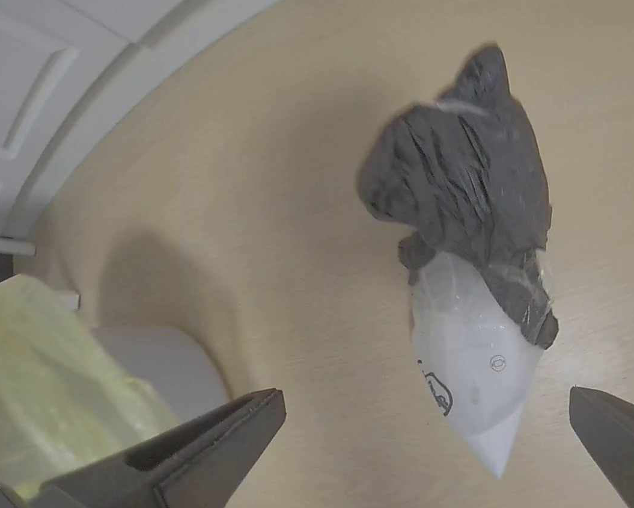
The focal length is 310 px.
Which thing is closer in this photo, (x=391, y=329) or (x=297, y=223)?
(x=391, y=329)

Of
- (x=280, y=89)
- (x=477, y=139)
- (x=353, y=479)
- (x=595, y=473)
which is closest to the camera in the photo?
(x=477, y=139)

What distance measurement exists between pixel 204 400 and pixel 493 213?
28.6 cm

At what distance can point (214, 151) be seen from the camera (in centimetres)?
34.6

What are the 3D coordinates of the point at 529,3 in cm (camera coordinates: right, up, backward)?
(17.1, 22.9, -18.3)

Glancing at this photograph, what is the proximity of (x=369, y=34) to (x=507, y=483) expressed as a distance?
413 millimetres

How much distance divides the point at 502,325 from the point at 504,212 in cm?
5.8

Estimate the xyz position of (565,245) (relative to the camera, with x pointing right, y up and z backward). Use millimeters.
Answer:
(169, 4, -169)

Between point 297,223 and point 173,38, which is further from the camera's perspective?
point 173,38

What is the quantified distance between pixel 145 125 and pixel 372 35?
0.352 metres

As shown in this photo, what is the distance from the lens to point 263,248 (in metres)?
0.299

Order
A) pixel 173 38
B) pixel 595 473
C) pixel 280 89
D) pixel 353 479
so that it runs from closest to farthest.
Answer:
pixel 595 473 → pixel 353 479 → pixel 280 89 → pixel 173 38

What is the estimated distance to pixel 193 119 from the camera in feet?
1.224

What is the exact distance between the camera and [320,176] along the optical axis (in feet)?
0.894

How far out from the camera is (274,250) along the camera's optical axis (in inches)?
11.49

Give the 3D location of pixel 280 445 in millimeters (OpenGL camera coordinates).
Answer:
(-44, -181, -284)

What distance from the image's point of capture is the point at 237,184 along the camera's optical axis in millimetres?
322

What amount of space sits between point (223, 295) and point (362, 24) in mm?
300

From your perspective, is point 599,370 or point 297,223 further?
point 297,223

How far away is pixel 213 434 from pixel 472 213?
12.0 cm

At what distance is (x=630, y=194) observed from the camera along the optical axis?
0.144 meters

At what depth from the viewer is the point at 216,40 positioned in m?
0.375

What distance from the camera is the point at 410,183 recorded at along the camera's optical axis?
119 millimetres
